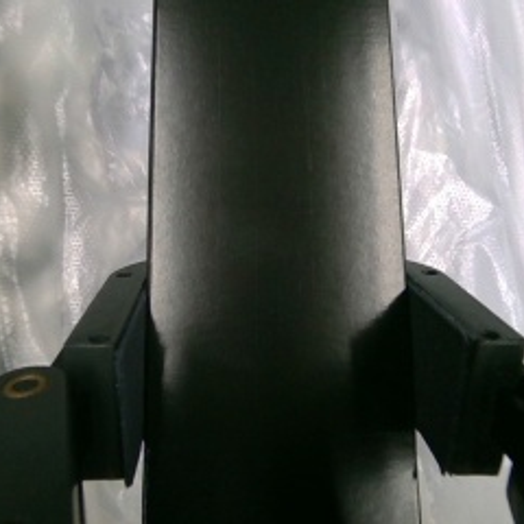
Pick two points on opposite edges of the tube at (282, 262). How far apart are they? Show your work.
True size ≈ 4.5 cm
Edges: (149, 262), (402, 262)
Size in the image = 402 - 149 = 253 px
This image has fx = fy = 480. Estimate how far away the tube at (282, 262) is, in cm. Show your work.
Distance = focal length * true size / size in the image = 480 * 4.5 / 253 = 8.5 cm
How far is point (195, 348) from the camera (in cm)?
8.1
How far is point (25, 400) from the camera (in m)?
0.061
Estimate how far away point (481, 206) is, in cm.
15.7
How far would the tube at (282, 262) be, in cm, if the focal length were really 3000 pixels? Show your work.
Distance = focal length * true size / size in the image = 3000 * 4.5 / 253 = 53.4 cm
